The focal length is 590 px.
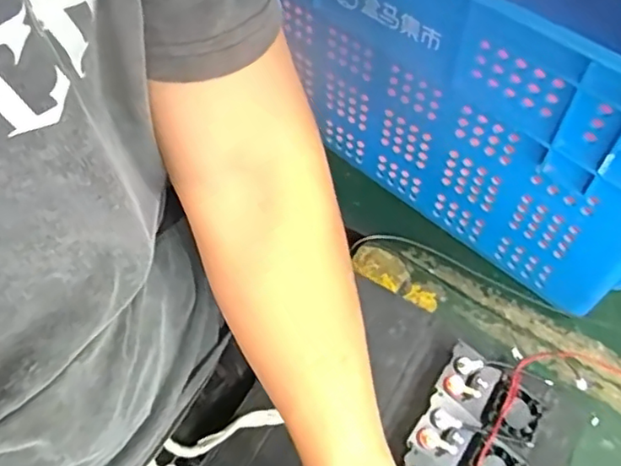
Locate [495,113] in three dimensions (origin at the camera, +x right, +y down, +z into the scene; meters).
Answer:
(0.149, -0.098, 0.462)

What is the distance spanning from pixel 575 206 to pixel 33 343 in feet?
1.282

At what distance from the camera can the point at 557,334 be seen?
590mm

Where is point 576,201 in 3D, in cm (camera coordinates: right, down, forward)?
(21.0, -2.8, 46.6)

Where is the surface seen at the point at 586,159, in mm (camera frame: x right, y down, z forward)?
(203, -56, 429)

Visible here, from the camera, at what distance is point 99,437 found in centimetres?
34.0

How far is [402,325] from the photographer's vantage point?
0.593 metres

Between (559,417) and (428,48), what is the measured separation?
13.32 inches

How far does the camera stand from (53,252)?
11.49 inches

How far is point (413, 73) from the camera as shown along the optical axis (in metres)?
0.498

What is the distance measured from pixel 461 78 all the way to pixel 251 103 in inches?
9.47

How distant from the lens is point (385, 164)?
62.9 centimetres

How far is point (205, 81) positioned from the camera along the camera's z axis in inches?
10.51

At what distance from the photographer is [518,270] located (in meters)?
0.598

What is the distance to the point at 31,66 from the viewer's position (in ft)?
0.645

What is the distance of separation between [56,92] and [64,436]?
7.73 inches
